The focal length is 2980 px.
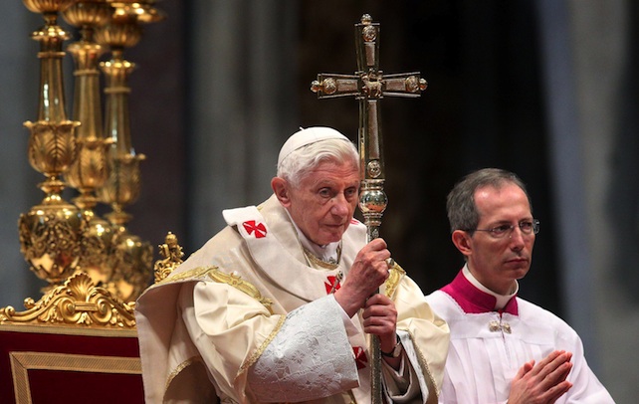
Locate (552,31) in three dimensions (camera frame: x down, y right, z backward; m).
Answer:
(-0.85, 1.17, -14.87)

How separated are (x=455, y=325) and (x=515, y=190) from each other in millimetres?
535

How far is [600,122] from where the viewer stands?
570 inches

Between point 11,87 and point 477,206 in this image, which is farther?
point 11,87

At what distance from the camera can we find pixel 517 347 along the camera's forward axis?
10.4 m

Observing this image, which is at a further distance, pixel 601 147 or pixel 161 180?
pixel 161 180

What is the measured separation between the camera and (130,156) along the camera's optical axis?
53.1 ft

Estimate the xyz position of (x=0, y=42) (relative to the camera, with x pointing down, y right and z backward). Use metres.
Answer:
(-0.92, -1.84, -17.14)

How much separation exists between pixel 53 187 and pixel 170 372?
15.5 feet

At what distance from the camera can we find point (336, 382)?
348 inches

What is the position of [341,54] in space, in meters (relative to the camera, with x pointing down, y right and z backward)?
(-0.80, 0.12, -16.22)

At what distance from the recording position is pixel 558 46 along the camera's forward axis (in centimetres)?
1479

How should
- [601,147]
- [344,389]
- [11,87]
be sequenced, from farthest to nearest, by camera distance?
[11,87]
[601,147]
[344,389]

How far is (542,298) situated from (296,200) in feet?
18.3

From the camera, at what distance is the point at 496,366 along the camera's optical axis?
403 inches

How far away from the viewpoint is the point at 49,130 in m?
13.8

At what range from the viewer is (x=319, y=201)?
927 centimetres

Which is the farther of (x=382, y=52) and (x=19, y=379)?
(x=382, y=52)

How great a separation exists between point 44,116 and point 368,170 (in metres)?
5.48

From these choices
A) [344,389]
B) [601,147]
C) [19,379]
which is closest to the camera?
[344,389]

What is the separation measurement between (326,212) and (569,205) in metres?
5.49

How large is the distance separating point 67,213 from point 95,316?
2.91 m

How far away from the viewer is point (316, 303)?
898cm
